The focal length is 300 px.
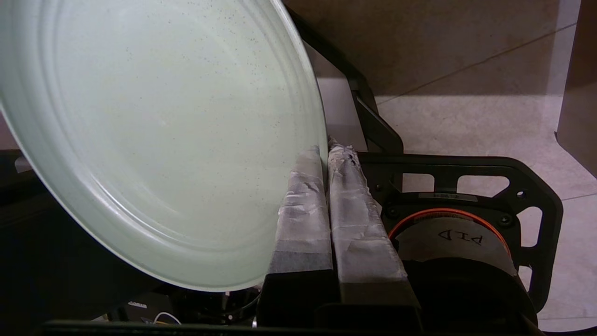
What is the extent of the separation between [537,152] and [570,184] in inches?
3.83

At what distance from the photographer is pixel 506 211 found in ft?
0.740

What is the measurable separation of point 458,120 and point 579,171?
0.252 m

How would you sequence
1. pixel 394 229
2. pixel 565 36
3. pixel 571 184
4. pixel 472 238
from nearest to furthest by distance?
pixel 472 238
pixel 394 229
pixel 565 36
pixel 571 184

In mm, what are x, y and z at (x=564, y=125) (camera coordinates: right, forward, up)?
(450, 504, 76)

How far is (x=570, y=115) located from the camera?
0.486 meters

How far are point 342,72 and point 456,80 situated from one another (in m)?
0.290

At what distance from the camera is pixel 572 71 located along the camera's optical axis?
0.476 meters

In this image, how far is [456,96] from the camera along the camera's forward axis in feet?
1.976

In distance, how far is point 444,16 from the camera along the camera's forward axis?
0.551m

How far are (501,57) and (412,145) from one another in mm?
233

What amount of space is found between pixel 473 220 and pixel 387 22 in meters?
0.489

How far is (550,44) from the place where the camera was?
1.692 feet

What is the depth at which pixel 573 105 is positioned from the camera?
47.6cm

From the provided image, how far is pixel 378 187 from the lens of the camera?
26.2 centimetres

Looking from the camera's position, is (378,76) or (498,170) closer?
(498,170)

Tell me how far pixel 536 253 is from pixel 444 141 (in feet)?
1.482

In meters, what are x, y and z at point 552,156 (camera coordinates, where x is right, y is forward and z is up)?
(0.506, 0.591, 0.027)

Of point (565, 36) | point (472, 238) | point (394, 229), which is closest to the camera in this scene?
point (472, 238)

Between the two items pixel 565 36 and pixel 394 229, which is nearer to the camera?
pixel 394 229

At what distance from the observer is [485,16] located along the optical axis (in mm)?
530

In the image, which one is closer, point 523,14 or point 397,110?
point 523,14

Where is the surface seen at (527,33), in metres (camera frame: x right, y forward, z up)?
(0.400, 0.521, 0.238)
